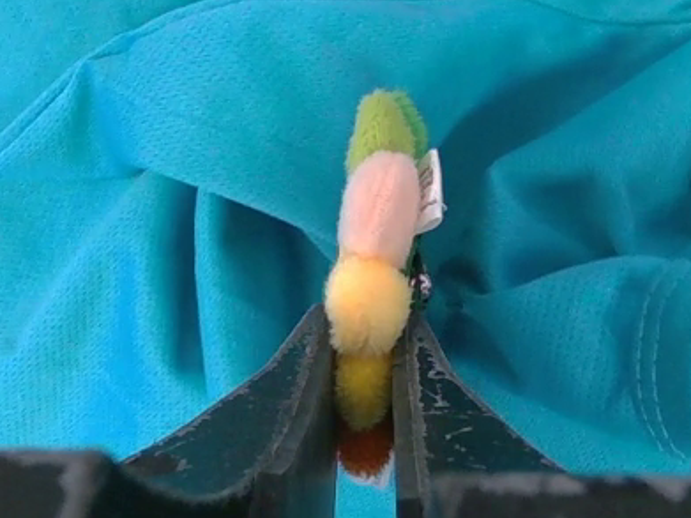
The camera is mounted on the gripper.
Question: What distance separates the point at 202,135 from the camera in centimeters? Round it. Number only.
Answer: 17

Question: Let me know the depth of the point at 557,151. Measure in centimeters. Round it. Number only.
Answer: 17

Question: what depth is the point at 393,186 at
Measure in centimeters. Round it. Number only.
Answer: 12

